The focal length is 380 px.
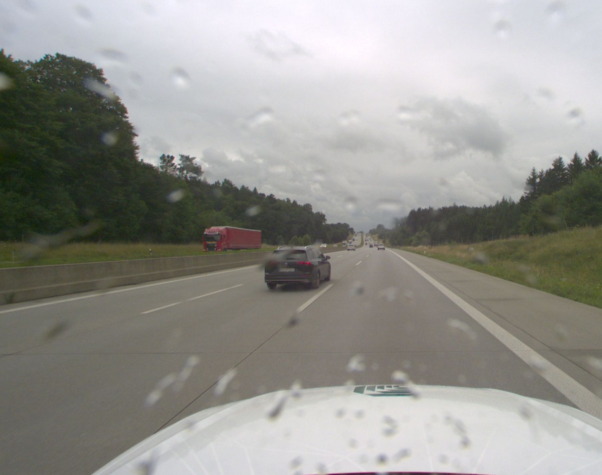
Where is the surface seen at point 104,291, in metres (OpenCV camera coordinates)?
(-6.49, 1.84, 14.86)

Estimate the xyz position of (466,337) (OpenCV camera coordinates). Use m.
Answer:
(2.65, 1.59, 5.66)

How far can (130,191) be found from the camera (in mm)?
71187

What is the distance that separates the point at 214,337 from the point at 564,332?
578cm

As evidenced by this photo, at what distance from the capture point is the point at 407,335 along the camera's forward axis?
603 cm

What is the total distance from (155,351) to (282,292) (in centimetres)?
658

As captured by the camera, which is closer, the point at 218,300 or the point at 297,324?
the point at 297,324

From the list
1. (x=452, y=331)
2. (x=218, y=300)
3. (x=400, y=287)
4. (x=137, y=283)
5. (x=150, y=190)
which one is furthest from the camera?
(x=150, y=190)

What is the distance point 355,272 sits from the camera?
19575 mm

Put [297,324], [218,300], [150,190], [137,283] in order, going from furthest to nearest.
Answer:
[150,190]
[137,283]
[218,300]
[297,324]

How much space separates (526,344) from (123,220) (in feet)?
224

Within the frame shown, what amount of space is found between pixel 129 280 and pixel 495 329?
15.2m

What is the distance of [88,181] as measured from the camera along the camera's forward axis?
2388 inches

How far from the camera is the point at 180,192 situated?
8540 centimetres

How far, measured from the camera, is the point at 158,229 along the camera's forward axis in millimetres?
77179

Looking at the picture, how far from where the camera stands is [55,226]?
55.7 meters

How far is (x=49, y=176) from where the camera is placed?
5424 cm

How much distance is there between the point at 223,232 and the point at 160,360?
170 feet

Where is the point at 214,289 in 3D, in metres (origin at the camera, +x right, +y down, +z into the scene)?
(-2.85, 1.80, 14.35)

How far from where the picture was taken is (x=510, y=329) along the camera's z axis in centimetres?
592

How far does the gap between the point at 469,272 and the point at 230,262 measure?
1612 cm

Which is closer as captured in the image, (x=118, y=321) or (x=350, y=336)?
(x=350, y=336)

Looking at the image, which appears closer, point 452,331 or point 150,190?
point 452,331
